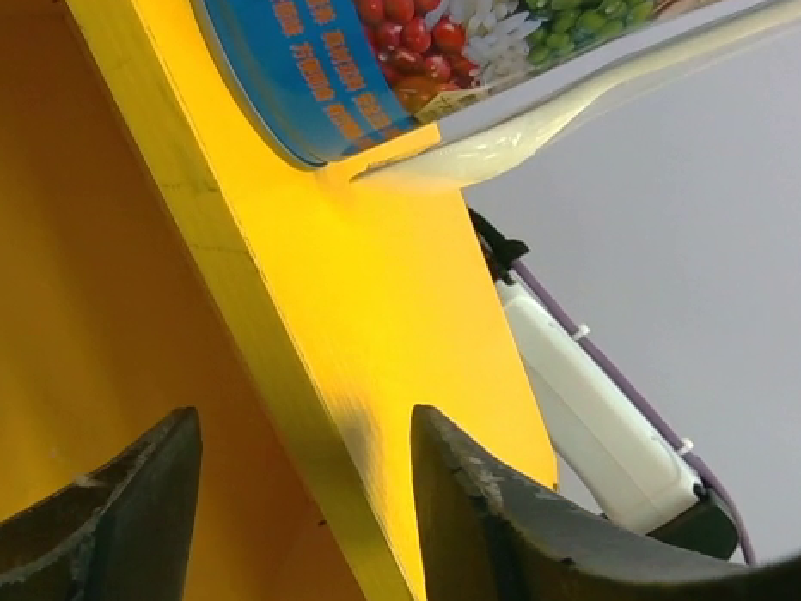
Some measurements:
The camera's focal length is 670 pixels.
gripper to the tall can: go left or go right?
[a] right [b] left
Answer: [a]
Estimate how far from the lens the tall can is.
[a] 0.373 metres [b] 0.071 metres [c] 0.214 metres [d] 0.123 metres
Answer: [d]
